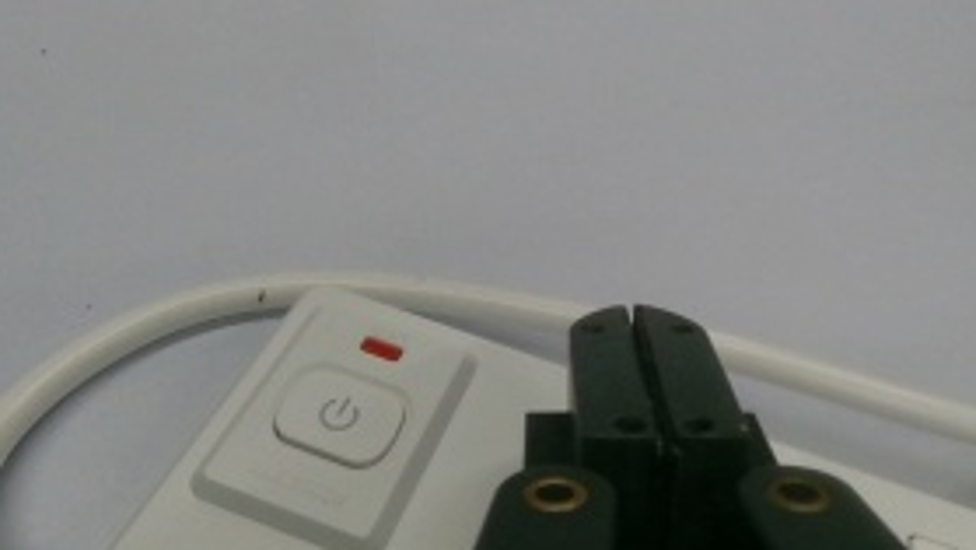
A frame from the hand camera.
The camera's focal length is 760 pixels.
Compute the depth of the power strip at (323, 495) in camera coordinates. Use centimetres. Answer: 10.6
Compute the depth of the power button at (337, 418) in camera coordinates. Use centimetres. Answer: 11.3
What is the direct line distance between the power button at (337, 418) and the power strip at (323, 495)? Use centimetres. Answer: 1.2
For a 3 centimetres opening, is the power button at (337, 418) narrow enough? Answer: yep
